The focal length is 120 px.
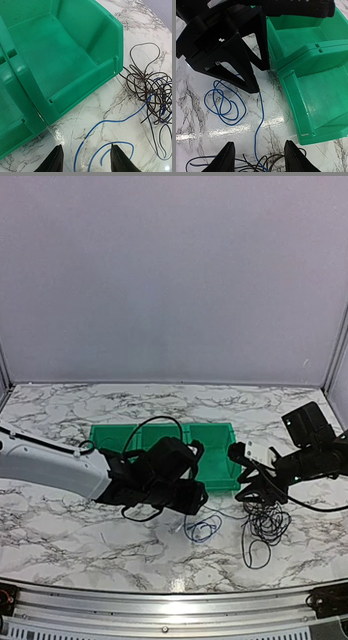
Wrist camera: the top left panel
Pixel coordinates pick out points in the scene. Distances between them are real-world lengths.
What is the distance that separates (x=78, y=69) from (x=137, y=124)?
0.417 ft

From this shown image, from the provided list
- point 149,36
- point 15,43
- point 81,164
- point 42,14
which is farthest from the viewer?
point 149,36

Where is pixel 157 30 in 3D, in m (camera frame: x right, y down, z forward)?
(0.225, -0.175, 0.309)

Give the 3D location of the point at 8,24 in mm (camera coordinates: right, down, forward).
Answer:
(-126, -101, 152)

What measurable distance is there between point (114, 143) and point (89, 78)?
10.0cm

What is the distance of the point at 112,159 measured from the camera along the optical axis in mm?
83

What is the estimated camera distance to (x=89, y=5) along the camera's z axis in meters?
0.128

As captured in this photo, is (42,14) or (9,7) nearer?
(9,7)

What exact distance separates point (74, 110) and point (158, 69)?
0.209 meters

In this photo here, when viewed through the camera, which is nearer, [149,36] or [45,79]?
[45,79]

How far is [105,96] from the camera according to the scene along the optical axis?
175mm

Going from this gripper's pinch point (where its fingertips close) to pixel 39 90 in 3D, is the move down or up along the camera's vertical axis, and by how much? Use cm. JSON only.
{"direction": "up", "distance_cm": 5.2}

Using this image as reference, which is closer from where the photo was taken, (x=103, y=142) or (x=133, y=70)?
(x=103, y=142)

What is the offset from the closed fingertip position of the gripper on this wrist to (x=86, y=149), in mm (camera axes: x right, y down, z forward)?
(0, 27, 50)

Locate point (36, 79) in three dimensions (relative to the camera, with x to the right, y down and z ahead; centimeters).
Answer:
(-6.5, -0.9, 14.9)

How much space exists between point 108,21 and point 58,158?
144 mm

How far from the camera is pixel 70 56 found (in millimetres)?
176

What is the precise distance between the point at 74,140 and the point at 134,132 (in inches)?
3.71

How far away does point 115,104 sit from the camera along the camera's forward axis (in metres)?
0.175

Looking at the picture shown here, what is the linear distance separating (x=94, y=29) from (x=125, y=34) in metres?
0.125

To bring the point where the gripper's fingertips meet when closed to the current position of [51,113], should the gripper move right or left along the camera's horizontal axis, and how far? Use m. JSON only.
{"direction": "left", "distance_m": 0.032}

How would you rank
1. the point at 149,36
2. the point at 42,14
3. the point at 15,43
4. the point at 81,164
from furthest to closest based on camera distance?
the point at 149,36 → the point at 42,14 → the point at 15,43 → the point at 81,164

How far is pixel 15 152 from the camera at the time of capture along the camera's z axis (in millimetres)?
114

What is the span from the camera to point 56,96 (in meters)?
0.108

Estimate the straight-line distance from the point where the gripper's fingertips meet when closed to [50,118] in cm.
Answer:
4.4

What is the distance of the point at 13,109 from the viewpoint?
0.420ft

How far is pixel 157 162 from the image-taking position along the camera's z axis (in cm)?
16.4
